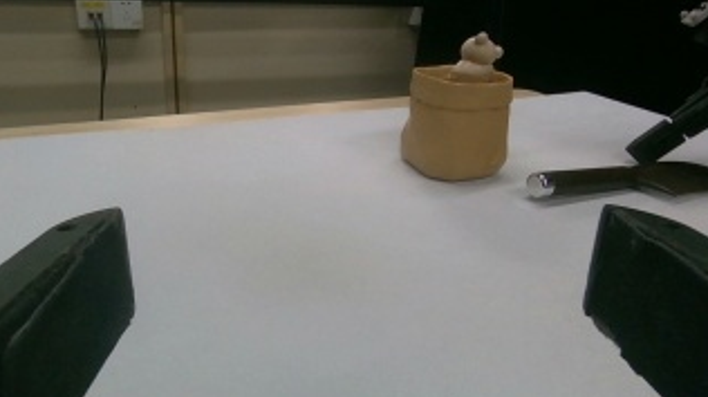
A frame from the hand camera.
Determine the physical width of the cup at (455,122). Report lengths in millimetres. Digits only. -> 77
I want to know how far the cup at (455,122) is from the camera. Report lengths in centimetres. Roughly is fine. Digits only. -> 36
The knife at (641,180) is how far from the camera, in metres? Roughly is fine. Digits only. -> 0.39
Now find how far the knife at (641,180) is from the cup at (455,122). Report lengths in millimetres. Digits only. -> 167
